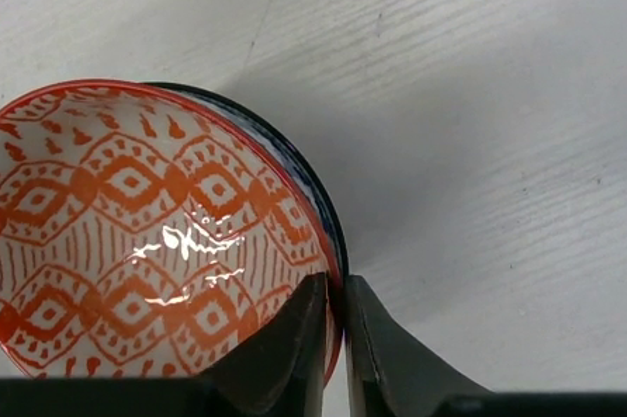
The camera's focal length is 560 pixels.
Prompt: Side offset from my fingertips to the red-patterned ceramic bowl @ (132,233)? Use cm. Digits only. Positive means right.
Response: -7.0

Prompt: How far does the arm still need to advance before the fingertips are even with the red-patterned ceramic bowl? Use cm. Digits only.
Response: 3.8

